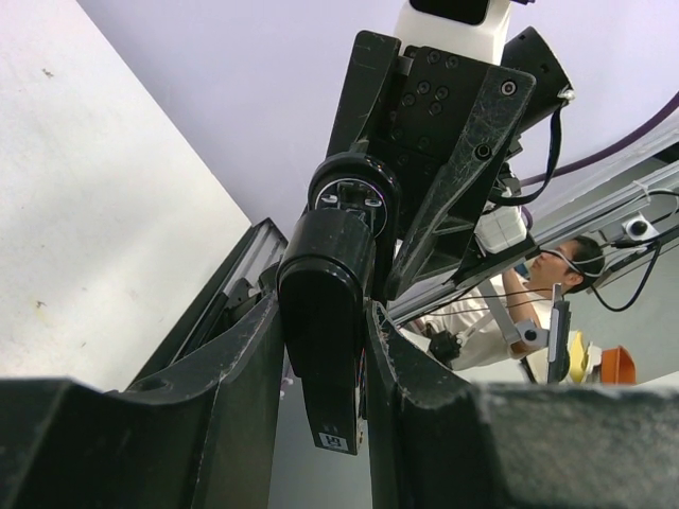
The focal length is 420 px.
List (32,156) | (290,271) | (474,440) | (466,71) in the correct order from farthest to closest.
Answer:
(32,156) > (466,71) > (290,271) > (474,440)

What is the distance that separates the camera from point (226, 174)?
774 mm

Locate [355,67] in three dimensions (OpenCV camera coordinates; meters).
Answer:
(0.009, -0.096, 0.208)

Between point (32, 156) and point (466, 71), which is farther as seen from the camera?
point (32, 156)

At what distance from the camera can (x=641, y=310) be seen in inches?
108.27

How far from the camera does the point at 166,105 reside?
72.1cm

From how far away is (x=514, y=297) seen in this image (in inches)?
35.15

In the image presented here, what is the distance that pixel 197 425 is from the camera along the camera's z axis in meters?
0.058

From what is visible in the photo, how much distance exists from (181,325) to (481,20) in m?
0.430

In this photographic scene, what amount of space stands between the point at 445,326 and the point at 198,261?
1204 millimetres

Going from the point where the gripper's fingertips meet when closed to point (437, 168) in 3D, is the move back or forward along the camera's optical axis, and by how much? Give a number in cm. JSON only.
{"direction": "forward", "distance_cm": 7.3}

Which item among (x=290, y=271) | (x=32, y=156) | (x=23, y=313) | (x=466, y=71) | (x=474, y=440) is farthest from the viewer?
(x=32, y=156)

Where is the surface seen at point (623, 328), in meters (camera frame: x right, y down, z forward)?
(1.882, 0.454, 2.715)

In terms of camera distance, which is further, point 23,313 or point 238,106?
point 238,106

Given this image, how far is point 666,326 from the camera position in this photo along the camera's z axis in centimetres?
255.5

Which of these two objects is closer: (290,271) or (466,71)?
(290,271)

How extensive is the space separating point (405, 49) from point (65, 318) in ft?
1.173

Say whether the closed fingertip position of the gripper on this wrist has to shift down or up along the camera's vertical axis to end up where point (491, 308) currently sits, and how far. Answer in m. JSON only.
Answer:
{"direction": "down", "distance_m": 0.082}

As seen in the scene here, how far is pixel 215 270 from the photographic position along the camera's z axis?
0.601m

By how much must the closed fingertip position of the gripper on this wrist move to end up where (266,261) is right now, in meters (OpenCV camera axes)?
(-0.119, -0.013, 0.587)

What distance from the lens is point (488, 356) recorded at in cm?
152.4

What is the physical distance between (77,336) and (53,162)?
200 mm

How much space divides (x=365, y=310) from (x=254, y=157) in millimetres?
678

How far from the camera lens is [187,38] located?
2.208 feet

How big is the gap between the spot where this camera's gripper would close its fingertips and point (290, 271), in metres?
0.034

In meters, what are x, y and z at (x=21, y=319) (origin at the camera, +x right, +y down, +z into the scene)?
(-0.258, 0.050, 0.337)

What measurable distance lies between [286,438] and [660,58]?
848mm
